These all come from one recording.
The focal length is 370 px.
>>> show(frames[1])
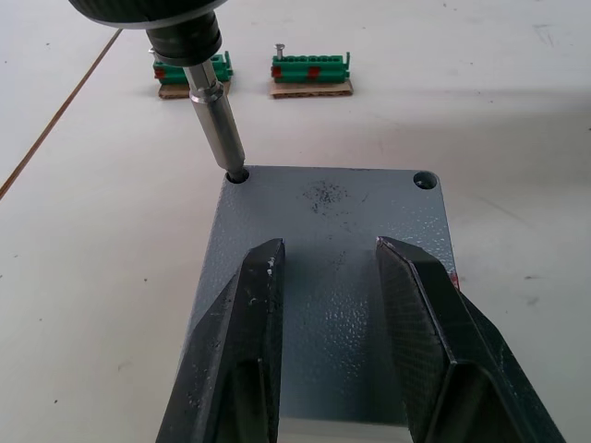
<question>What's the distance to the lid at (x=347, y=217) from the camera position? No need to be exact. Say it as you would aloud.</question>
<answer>Eleven centimetres.</answer>
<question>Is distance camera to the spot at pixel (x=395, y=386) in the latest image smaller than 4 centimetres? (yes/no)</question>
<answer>No.</answer>
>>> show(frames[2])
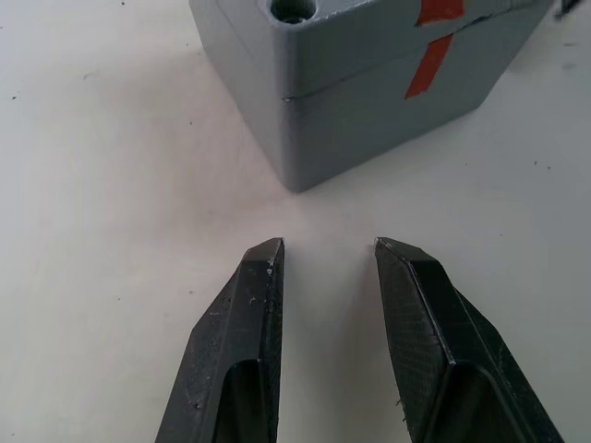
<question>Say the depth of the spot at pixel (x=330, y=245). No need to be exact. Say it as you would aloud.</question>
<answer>Ten centimetres.</answer>
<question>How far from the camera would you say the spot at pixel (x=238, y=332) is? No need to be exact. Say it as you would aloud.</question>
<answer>Six centimetres.</answer>
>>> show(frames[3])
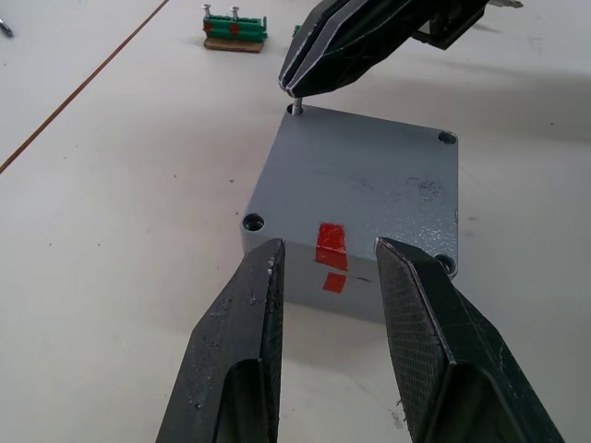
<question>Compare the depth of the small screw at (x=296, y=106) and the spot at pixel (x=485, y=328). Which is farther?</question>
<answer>The small screw at (x=296, y=106).</answer>
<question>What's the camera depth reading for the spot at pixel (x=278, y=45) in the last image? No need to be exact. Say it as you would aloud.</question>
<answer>Twenty-eight centimetres.</answer>
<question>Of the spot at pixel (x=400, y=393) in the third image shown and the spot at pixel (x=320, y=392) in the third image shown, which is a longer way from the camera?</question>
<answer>The spot at pixel (x=320, y=392) in the third image shown.</answer>
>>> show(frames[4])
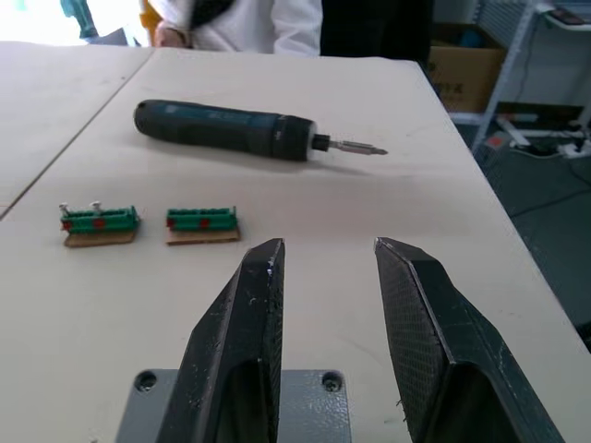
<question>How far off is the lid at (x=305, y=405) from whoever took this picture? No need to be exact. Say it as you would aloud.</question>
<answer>Thirteen centimetres.</answer>
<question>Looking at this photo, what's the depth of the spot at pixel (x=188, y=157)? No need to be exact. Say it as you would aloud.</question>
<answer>Thirty-four centimetres.</answer>
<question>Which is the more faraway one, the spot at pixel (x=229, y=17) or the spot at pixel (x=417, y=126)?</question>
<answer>The spot at pixel (x=229, y=17).</answer>
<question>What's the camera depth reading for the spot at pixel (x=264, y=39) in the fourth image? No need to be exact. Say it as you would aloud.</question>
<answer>Eighty-seven centimetres.</answer>
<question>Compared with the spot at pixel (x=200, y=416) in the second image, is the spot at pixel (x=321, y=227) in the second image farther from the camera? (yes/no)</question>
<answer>Yes.</answer>
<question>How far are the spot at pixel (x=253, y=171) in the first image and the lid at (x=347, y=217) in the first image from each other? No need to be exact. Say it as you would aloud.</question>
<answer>Three centimetres.</answer>
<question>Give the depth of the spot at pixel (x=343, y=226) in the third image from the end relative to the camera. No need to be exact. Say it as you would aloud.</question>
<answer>Eleven centimetres.</answer>
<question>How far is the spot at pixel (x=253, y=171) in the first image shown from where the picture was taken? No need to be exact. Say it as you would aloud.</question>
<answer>Twelve centimetres.</answer>
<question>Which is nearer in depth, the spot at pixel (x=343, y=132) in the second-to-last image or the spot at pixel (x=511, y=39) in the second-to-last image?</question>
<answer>The spot at pixel (x=343, y=132) in the second-to-last image.</answer>
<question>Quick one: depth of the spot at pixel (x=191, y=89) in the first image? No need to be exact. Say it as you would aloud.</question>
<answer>Nine centimetres.</answer>
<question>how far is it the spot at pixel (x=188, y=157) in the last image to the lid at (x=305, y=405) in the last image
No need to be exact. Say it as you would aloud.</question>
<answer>Twenty-seven centimetres.</answer>
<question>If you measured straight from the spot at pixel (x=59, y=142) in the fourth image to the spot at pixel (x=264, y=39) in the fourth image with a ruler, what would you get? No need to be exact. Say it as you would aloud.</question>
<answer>Sixty-four centimetres.</answer>
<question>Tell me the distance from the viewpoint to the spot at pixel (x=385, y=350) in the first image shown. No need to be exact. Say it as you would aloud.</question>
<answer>Nine centimetres.</answer>
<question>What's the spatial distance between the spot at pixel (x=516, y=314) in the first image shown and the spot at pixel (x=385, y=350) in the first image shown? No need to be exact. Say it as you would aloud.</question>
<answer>Nine centimetres.</answer>
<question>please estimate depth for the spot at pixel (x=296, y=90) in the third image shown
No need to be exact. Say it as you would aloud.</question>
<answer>Fifteen centimetres.</answer>
